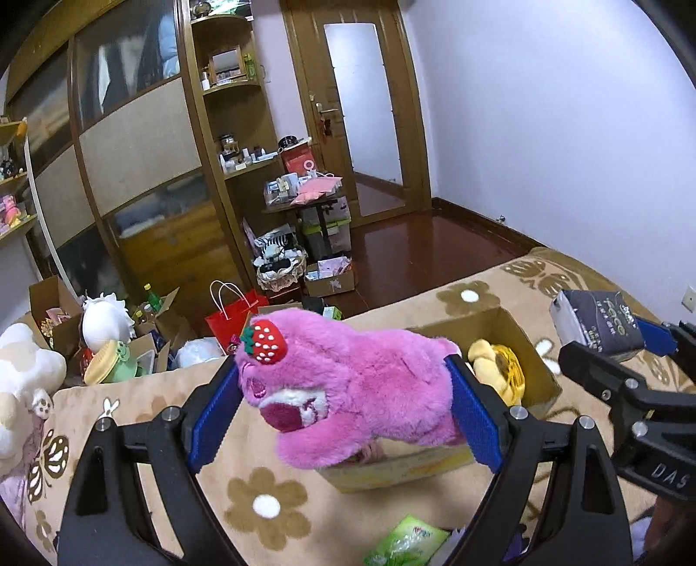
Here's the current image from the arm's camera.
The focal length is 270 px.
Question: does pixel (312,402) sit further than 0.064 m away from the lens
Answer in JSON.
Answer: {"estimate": true}

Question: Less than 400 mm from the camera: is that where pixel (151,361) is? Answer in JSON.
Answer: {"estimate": false}

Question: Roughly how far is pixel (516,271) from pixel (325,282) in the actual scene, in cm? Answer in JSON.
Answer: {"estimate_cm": 91.7}

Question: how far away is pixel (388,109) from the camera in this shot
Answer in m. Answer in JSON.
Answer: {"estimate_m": 1.695}

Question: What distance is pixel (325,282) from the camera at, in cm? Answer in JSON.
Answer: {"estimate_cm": 128.9}

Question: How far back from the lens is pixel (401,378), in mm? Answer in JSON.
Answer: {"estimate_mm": 93}

